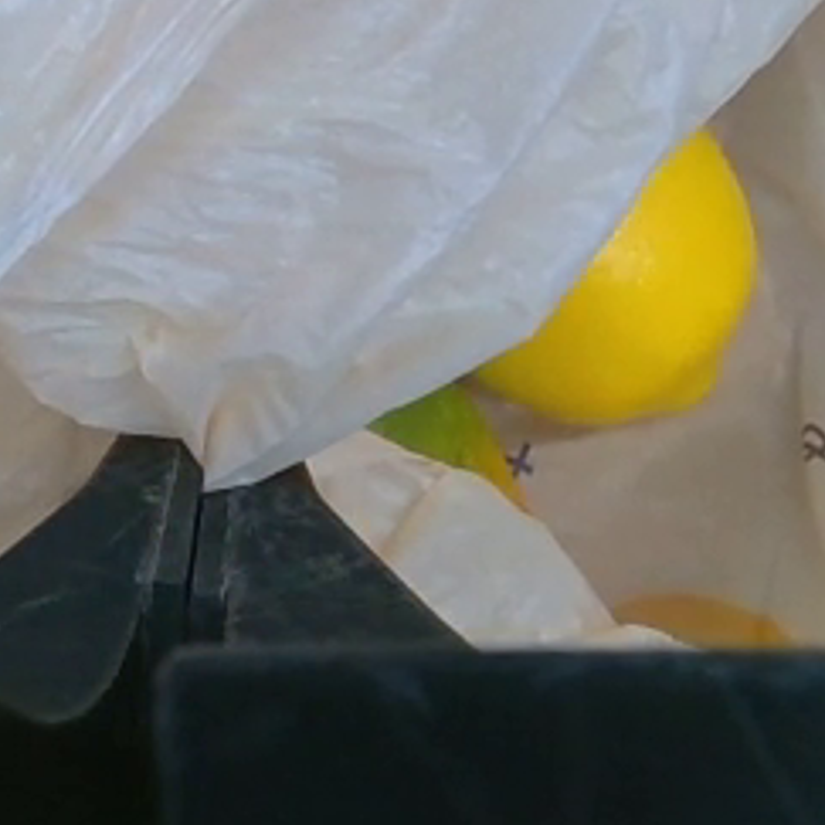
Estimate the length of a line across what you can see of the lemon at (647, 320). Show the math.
Actual size ≈ 5.5 cm
Edges: (556, 423), (748, 207)
Apparent size = √((748 − 556)² + (423 − 207)²) = 289 px
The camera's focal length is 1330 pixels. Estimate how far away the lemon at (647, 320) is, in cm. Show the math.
Distance = focal length × actual size / apparent size = 1330 × 5.5 / 289 = 25.3 cm
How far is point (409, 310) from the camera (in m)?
0.12
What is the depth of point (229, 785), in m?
0.03
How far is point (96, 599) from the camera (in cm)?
8.5
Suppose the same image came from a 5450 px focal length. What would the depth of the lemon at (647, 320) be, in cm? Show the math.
Distance = focal length × actual size / apparent size = 5450 × 5.5 / 289 = 103.7 cm
